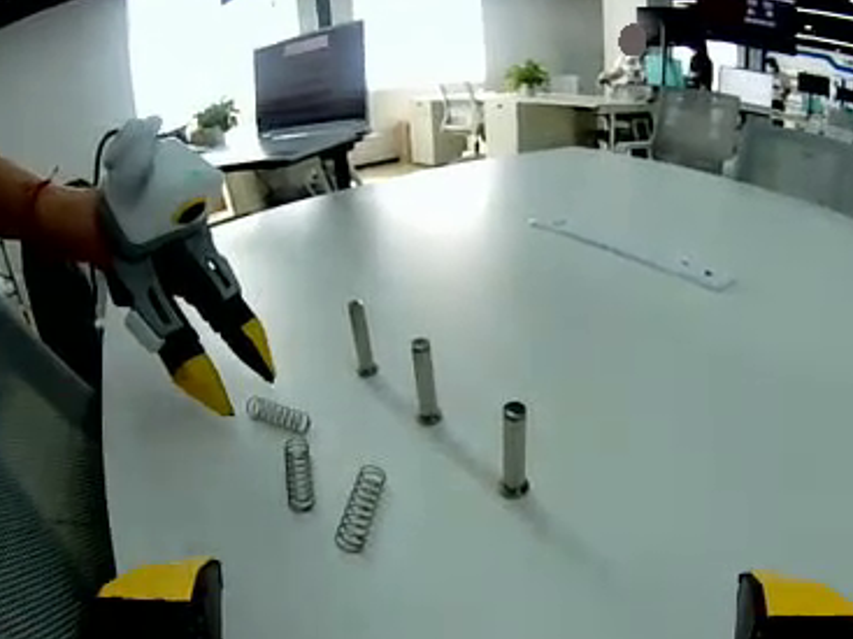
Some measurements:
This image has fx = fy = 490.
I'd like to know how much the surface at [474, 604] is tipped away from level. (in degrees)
0 degrees.
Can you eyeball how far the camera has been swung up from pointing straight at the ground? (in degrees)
62 degrees.
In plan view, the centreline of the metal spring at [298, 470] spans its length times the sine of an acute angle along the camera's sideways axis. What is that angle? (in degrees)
13 degrees.
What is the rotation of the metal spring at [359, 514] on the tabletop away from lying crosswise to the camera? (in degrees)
76 degrees.
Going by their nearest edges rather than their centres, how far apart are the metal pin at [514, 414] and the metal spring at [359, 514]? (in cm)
6.6 cm.
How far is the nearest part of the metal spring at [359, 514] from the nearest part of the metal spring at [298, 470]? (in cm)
2.2 cm.
